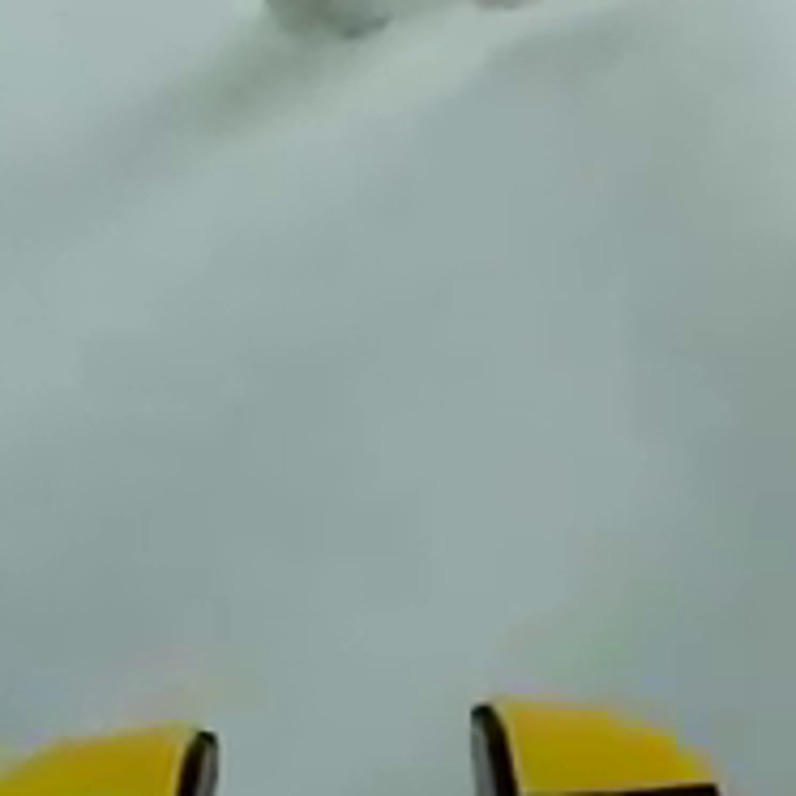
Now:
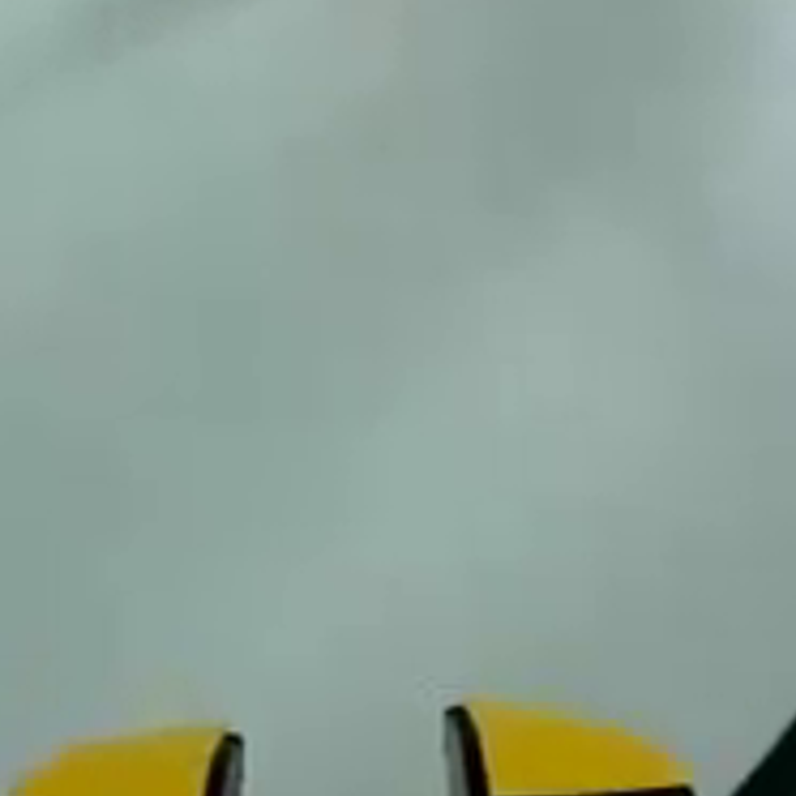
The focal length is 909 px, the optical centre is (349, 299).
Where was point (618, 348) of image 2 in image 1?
[673, 446]
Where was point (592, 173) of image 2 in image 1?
[647, 275]
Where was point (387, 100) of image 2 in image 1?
[450, 207]
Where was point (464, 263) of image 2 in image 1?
[527, 366]
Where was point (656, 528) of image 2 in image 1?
[710, 616]
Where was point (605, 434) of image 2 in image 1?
[662, 528]
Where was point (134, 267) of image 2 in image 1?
[211, 371]
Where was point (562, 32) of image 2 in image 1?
[616, 135]
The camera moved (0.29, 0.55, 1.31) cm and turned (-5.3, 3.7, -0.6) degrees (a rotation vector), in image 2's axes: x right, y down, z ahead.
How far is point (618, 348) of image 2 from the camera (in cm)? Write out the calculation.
In image 1: (673, 446)
Lens distortion: too large to triangulate
Depth: about 21.5 cm
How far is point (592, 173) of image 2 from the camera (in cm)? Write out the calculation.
In image 1: (647, 275)
Lens distortion: too large to triangulate
Depth: about 25.7 cm
